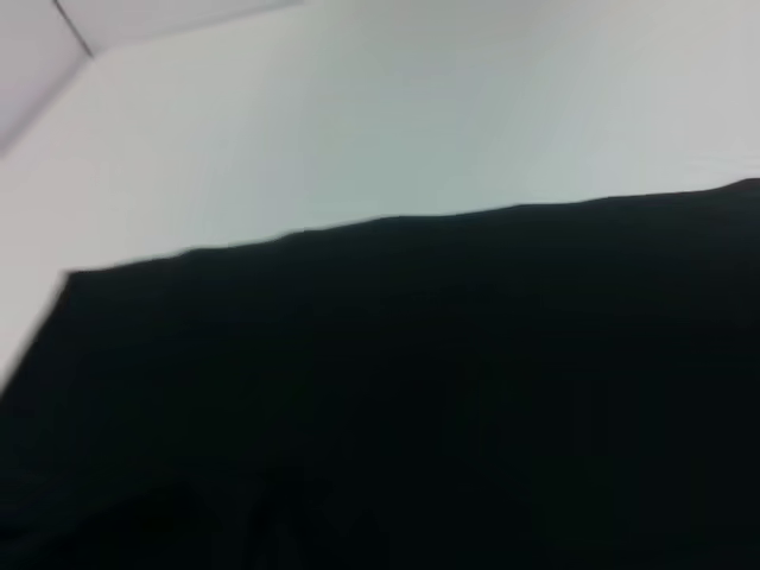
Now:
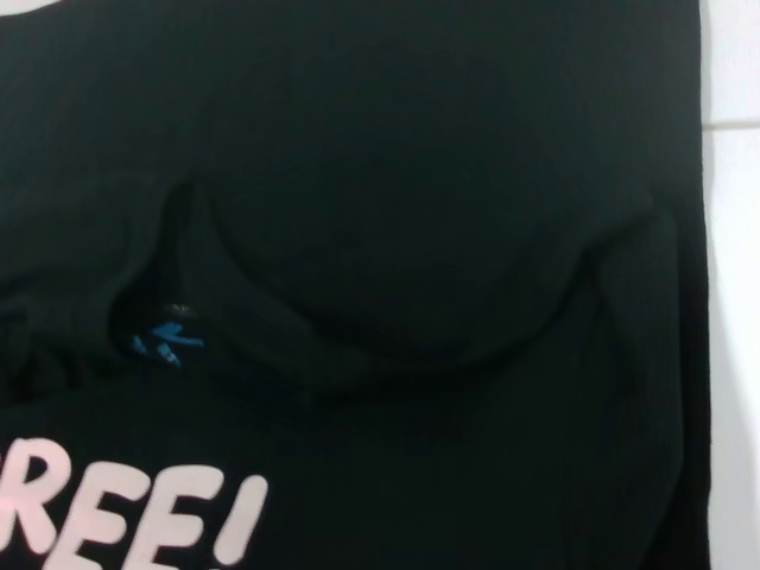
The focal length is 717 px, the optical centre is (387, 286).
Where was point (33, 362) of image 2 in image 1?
out of view
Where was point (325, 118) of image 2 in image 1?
[425, 413]
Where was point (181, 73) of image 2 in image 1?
[270, 347]
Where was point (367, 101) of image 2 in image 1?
[469, 399]
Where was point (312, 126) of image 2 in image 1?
[412, 421]
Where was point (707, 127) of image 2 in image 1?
out of view
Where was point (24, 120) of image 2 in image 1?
[104, 383]
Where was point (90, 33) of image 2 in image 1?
[178, 296]
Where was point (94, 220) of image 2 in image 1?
[175, 508]
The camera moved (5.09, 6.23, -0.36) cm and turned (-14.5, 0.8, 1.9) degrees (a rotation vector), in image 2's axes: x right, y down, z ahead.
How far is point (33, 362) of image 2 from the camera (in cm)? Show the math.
In image 1: out of view, so can't triangulate
Depth: about 38.9 cm
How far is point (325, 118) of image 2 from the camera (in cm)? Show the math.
In image 1: (425, 413)
Lens distortion: small
Without the rotation = (425, 413) rotated by (14.5, -0.8, -1.9) degrees = (416, 229)
Parallax in y = 229 - 118 = 111 px
Pixels from centre = 229 - 286 = -57 px
Depth = (focal length * move down - pixels from centre * move ahead) / parallax = (717 * 6.23 - (-57) * (-0.36)) / 111 = (4466.91 - 20.52) / 111 = 4446.39 / 111 = 40.1 cm
